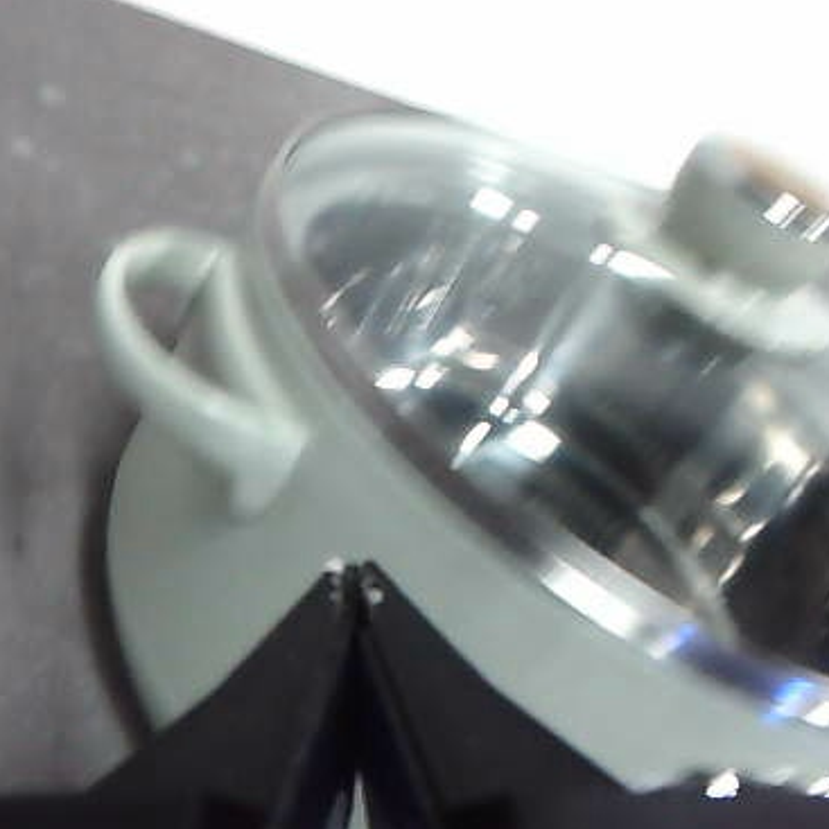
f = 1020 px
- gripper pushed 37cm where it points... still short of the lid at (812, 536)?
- no
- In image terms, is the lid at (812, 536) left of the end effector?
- no
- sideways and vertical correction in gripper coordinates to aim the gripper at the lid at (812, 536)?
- right: 14.3cm; down: 8.3cm
